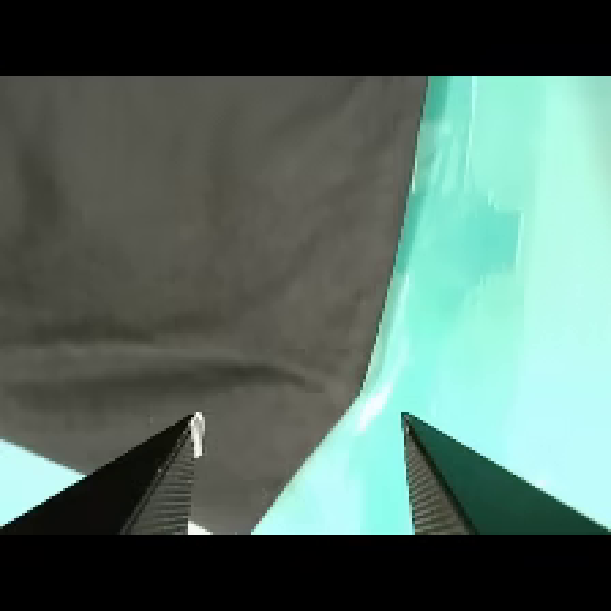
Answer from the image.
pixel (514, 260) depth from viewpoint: 9.9 in
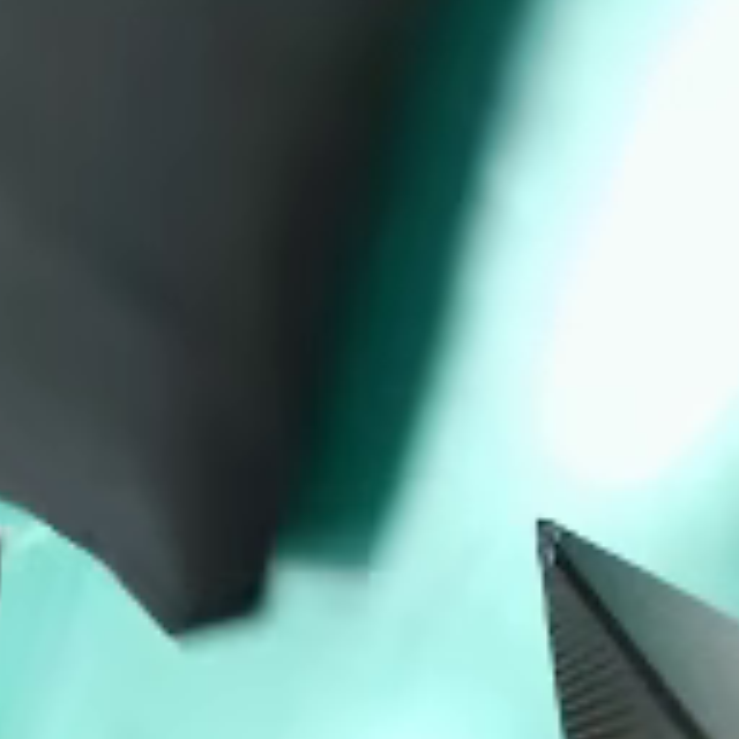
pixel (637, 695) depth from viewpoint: 5.3 in
